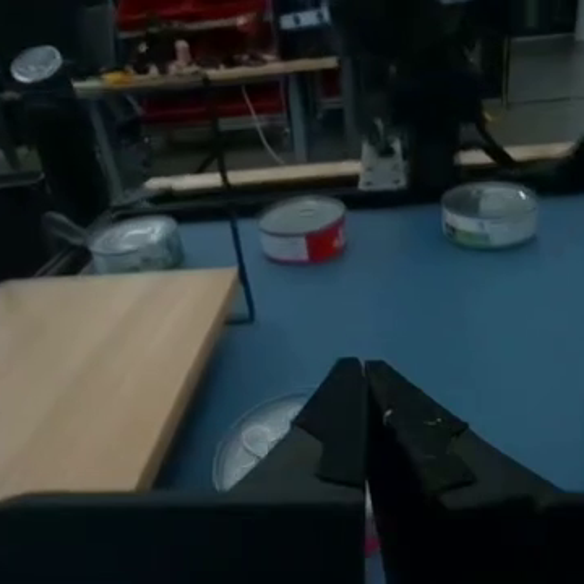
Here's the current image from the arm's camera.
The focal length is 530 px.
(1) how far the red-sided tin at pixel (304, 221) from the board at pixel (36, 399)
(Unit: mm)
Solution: 267 mm
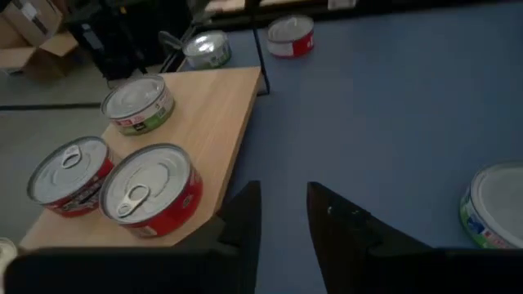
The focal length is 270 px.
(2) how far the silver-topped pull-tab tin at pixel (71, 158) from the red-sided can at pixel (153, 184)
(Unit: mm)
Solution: 124 mm
